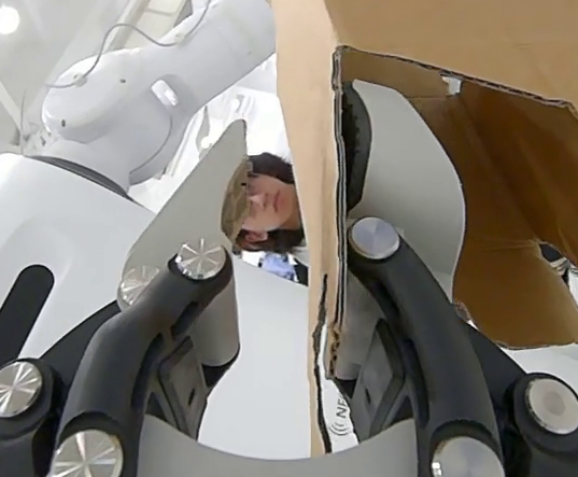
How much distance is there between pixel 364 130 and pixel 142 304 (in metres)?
0.06

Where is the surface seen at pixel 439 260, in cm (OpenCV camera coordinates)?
(2.7, 0.5, 10.4)

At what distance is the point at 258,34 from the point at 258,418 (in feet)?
1.15

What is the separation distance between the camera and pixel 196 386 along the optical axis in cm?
9.4

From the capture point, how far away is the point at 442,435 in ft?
0.22

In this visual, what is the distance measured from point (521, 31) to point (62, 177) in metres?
0.38

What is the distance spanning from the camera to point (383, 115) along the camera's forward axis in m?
0.12

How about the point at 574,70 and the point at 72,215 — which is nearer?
the point at 574,70

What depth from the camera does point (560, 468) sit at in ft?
0.22

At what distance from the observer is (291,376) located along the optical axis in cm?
38.6

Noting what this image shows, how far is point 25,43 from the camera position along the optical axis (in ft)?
13.19

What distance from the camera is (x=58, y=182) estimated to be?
40.1 cm

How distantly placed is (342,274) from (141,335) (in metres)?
0.03

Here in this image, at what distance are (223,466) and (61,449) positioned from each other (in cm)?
1.8

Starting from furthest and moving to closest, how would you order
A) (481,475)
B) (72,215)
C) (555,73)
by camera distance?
(72,215) > (555,73) > (481,475)

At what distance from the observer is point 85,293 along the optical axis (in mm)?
369

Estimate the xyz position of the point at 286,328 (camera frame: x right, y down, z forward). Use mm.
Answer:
(-10, 69, 408)

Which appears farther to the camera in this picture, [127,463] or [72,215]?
[72,215]

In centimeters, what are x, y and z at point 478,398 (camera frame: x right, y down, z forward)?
(2.3, 2.1, 7.0)

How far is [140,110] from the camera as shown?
0.51 m

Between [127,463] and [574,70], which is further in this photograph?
[574,70]

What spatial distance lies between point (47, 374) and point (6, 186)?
0.36 meters

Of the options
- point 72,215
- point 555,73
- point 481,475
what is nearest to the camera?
point 481,475
